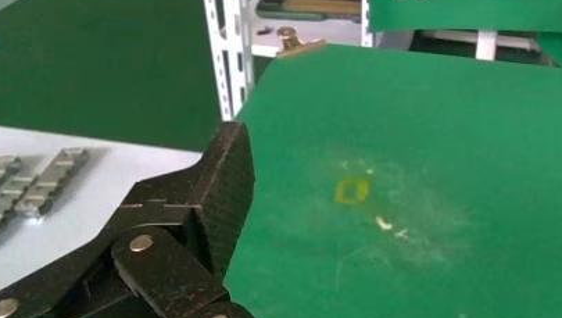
Query: In the actual world, the point at (x=426, y=302) is how far from the point at (x=308, y=243) (cm)?
Result: 11.8 cm
Query: Guess how far the point at (x=426, y=302) is from the lens. (Unit: cm)
Result: 49.7 cm
Query: How far into the scene is the point at (x=317, y=118), counting from the camera (cm)?
Result: 70.4 cm
Query: what is distance of the point at (x=261, y=225) to the camera
(Unit: cm)
Result: 57.8 cm
Query: Guess how far the point at (x=72, y=45) is from the lens. (Unit: cm)
Result: 258.1 cm
Query: distance from camera to the point at (x=339, y=245) (cm)?
Result: 55.3 cm
Query: please estimate depth for the point at (x=308, y=243)
(Unit: cm)
Result: 55.6 cm
Query: If you measured straight from the point at (x=339, y=245) to the point at (x=317, y=118) with a ruler, what would you get (cm)?
Result: 19.5 cm
